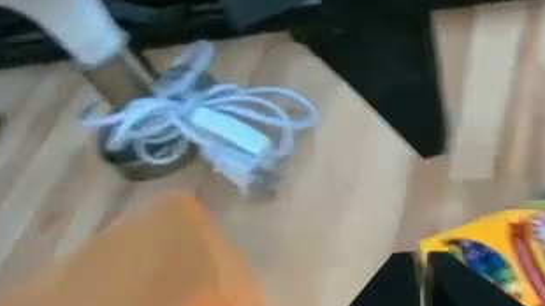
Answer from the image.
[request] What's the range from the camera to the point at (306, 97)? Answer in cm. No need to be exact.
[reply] 40
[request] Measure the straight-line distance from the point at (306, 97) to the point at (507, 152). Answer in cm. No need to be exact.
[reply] 15
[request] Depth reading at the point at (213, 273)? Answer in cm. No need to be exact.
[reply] 33
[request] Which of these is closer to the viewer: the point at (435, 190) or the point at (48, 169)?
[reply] point at (435, 190)
